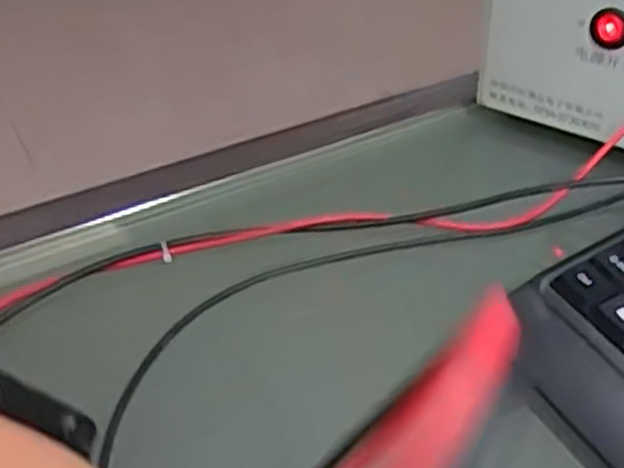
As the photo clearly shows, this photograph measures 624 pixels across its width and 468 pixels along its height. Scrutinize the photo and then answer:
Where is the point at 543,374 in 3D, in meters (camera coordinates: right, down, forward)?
(0.095, 0.058, 0.330)

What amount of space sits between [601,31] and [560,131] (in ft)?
0.229

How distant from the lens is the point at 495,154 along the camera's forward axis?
1.655ft

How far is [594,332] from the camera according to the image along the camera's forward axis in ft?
1.095

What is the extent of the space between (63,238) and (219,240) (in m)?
0.077

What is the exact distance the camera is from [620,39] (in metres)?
0.433

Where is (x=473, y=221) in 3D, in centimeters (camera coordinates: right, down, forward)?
(8.6, -0.7, 43.0)

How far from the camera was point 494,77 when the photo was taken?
495mm

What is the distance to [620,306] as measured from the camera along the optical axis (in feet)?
1.107

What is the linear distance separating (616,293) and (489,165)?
17.6 centimetres

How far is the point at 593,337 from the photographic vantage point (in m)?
0.332

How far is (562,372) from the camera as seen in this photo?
1.070 ft

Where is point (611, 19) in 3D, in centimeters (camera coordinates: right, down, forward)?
(16.0, -11.5, 43.0)

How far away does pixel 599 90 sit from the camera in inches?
17.98

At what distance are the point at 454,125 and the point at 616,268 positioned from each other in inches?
7.43

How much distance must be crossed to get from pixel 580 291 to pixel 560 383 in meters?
0.046

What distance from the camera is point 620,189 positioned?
0.440 m
